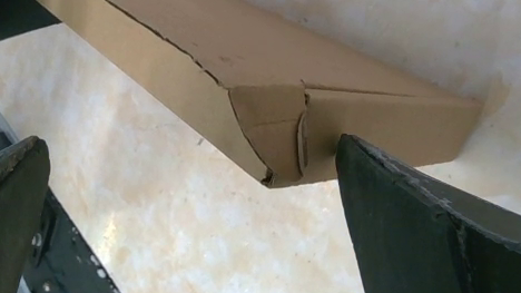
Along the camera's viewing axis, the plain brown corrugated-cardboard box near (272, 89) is 14 centimetres out.
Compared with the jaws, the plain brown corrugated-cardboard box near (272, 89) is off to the right.
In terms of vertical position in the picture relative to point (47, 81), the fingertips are further down.
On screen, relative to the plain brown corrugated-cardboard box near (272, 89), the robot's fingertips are lower.
